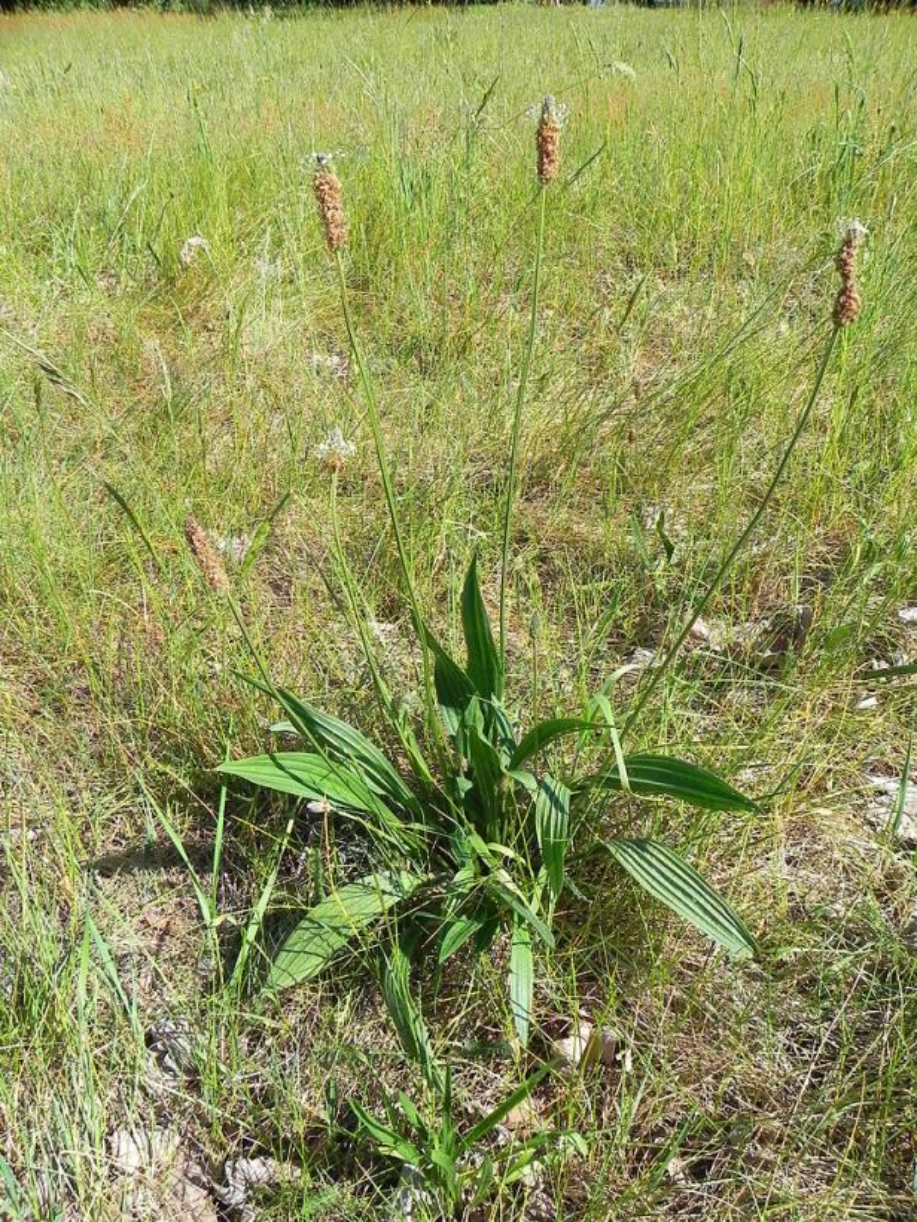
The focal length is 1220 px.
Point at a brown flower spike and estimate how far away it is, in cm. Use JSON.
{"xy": [849, 277], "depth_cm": 47.1}
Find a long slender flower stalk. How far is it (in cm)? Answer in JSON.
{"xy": [545, 179], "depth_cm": 50.2}
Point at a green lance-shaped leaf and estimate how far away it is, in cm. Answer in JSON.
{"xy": [320, 786], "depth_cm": 60.3}
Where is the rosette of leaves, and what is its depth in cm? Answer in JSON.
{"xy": [474, 823], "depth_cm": 62.2}
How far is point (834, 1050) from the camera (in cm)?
54.7
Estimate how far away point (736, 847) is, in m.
0.619
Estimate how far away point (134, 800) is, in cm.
66.3
